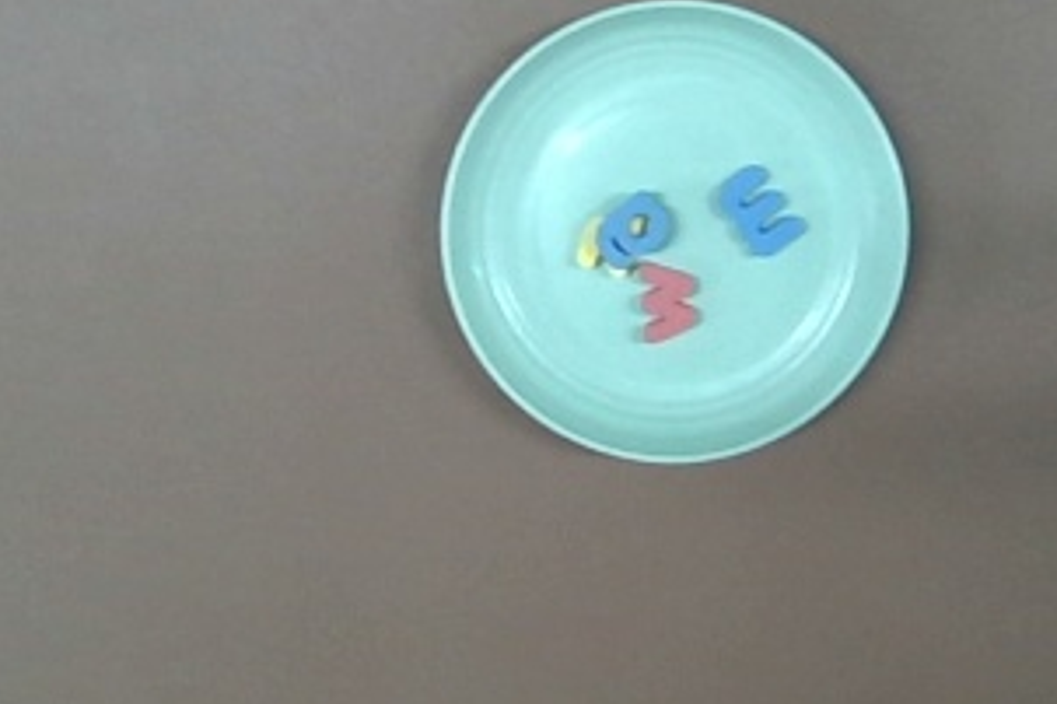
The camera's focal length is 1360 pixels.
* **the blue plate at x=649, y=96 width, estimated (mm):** 199
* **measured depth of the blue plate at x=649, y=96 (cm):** 59.5
